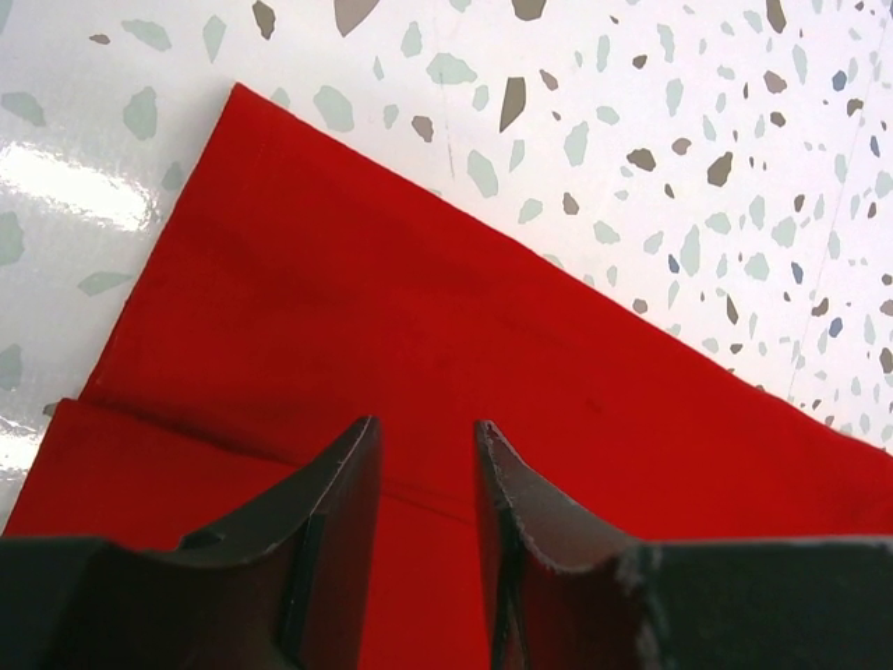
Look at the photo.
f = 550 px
The axial distance from the jaws to the red cloth at [314, 293] is 6.6 centimeters.
To reach the red cloth at [314, 293], the hand has to go left.
